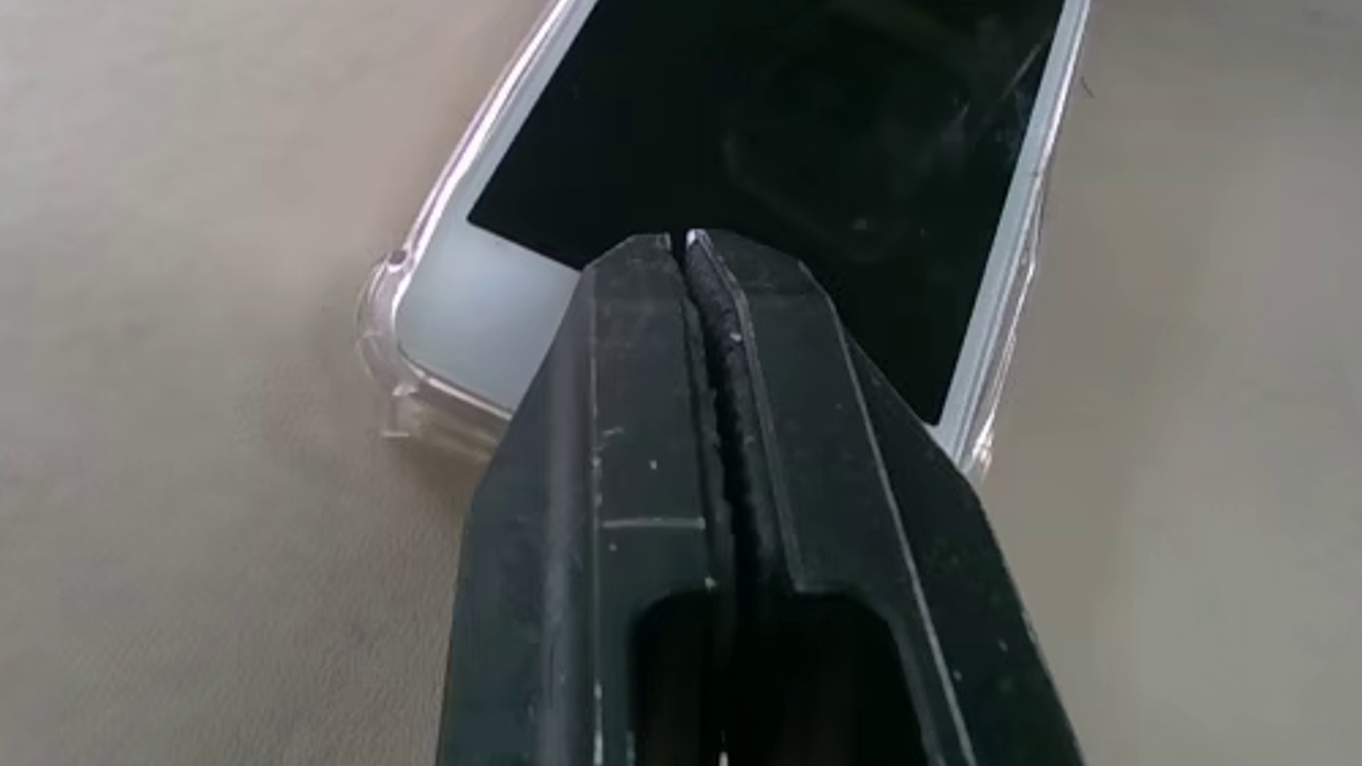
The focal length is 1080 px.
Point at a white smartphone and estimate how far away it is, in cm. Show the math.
Location: (810, 44)
Edge pixels: (533, 34), (1047, 157)
Size in the image = √((1047 − 533)² + (157 − 34)²) = 529 px
Physical size ≈ 5.9 cm
Depth = focal length × physical size / size in the image = 1080 × 5.9 / 529 = 12.0 cm
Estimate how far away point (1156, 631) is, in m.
0.098
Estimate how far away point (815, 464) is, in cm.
6.3
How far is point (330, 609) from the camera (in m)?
0.095
